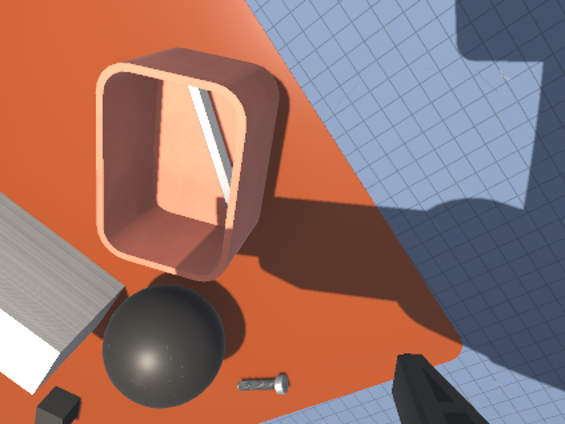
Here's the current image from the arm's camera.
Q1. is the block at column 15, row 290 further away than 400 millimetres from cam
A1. No

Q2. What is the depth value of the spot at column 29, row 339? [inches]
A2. 10.0

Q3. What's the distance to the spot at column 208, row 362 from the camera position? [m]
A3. 0.256

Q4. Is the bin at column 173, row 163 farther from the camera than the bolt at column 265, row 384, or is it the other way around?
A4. bolt

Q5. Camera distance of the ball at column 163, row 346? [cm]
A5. 24.3

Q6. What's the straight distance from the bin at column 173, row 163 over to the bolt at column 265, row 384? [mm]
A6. 147

